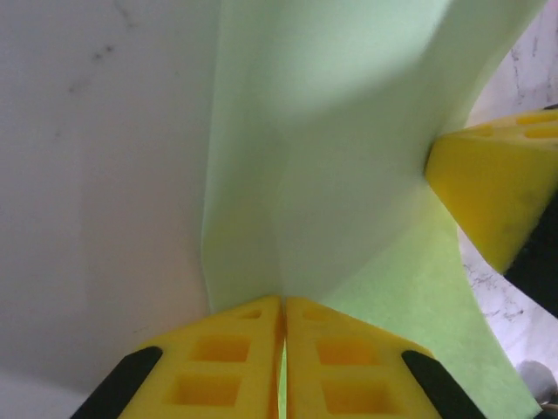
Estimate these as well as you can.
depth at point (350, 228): 0.098 m
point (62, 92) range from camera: 0.052 m
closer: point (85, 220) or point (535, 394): Point (85, 220)
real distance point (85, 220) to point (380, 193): 0.077 m
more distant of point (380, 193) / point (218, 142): Point (380, 193)
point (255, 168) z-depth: 0.075 m
